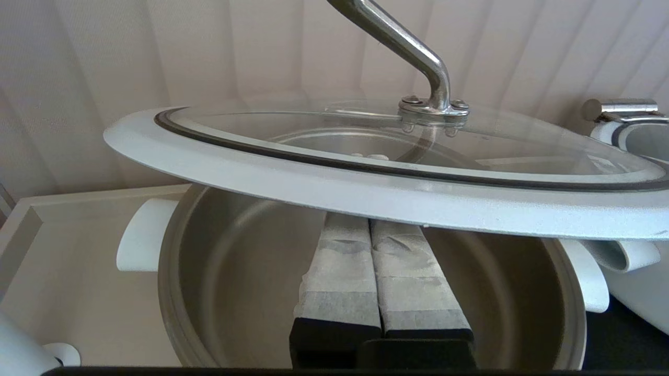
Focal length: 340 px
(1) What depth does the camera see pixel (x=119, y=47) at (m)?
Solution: Estimated at 0.341 m.
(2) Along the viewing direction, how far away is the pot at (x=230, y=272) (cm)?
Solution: The pot at (x=230, y=272) sits about 33.3 cm away.
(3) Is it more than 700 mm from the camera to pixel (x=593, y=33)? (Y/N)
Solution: N
